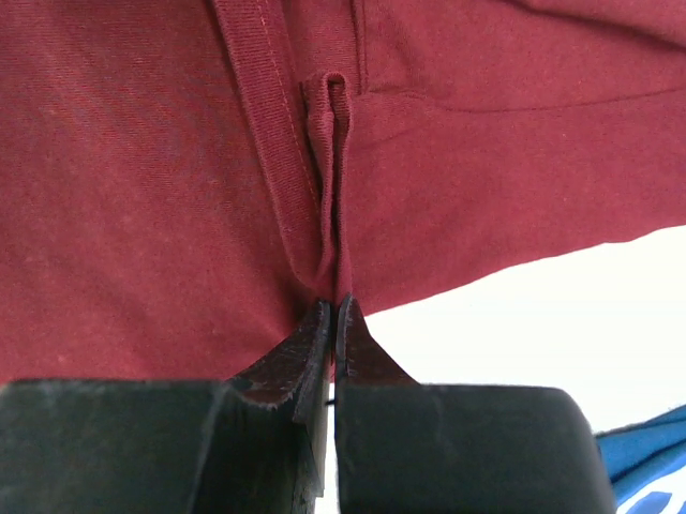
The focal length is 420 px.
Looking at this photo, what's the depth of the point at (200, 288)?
6.8 inches

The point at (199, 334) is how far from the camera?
7.2 inches

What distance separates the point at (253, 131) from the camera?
5.9 inches

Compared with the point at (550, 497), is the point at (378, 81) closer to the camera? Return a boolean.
false

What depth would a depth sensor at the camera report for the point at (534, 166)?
7.5 inches

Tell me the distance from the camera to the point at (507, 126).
7.2 inches

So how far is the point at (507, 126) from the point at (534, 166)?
0.9 inches

